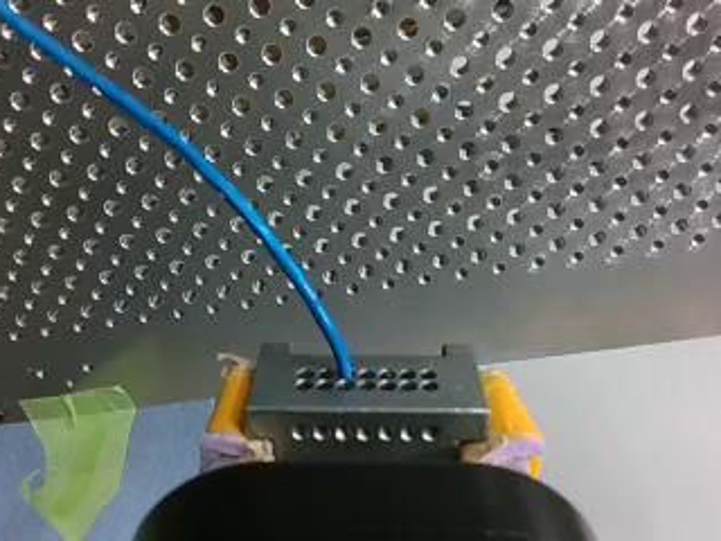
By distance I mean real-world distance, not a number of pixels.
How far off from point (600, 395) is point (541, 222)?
0.626ft

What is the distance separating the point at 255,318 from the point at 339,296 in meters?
0.049

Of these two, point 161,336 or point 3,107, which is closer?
point 3,107

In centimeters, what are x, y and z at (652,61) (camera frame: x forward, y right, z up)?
(28.9, 12.3, 8.7)

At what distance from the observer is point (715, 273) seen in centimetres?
34.6

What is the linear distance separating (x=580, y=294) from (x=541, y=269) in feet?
0.087

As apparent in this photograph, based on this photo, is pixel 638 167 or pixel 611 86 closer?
pixel 611 86

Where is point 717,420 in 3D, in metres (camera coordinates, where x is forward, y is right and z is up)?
(0.480, 0.253, -0.106)

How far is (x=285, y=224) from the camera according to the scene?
1.110 feet

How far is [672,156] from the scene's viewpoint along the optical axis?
0.312 metres

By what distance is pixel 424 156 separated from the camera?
1.047ft

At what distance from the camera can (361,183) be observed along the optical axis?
325 millimetres

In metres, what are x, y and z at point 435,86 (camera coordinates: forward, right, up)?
(0.299, 0.033, 0.080)

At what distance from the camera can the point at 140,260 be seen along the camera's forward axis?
353mm

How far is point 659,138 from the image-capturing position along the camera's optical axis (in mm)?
309

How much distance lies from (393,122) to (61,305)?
0.681 ft

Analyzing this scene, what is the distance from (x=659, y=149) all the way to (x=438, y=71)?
10.8 centimetres

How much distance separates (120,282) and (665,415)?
1.229 ft

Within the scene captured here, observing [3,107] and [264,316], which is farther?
[264,316]

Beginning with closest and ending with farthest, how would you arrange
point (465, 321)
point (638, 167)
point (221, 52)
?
point (221, 52), point (638, 167), point (465, 321)

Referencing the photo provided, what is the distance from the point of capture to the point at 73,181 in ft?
1.081

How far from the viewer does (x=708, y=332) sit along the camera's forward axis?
0.366 m

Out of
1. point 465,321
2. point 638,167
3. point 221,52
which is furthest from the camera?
point 465,321
